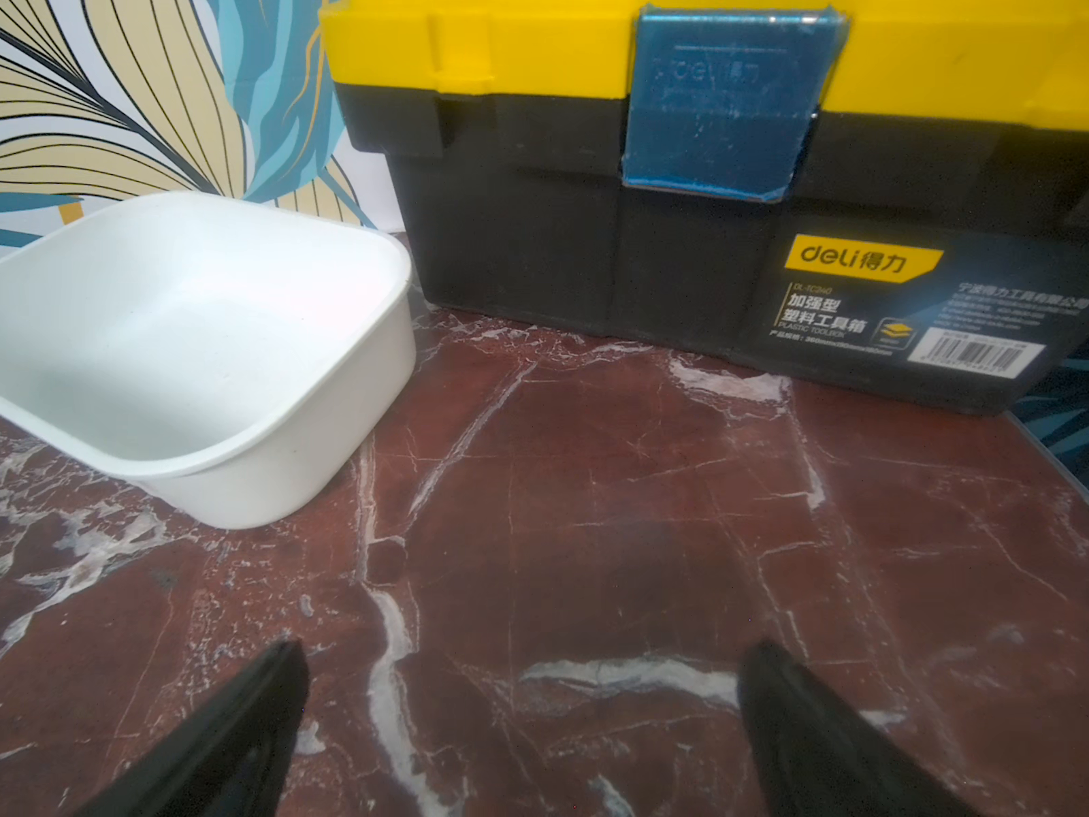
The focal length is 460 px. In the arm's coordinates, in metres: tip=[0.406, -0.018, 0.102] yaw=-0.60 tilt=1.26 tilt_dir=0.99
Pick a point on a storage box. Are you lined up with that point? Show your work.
Storage box: pixel (868, 194)
Where the gripper would land if lowered straight down: (533, 757)
Error right in the picture ≈ 0.129 m
Error up in the picture ≈ 0.142 m
Picture right, in the arm's axes = (cos(yaw), sin(yaw)) = (cos(-0.60), sin(-0.60)) = (0.825, -0.565)
Picture up, in the arm's axes = (-sin(yaw), cos(yaw)) = (0.565, 0.825)
Move = error right · picture right + error up · picture up = 0.129 · (0.825, -0.565) + 0.142 · (0.565, 0.825) = (0.187, 0.044) m
Target = tip + move = (0.406, -0.018) + (0.187, 0.044) = (0.593, 0.026) m
Length of the move = √(0.187² + 0.044²) = 0.192 m
Lined up (within 0.02 m)? 0.192 ≥ 0.02, so no
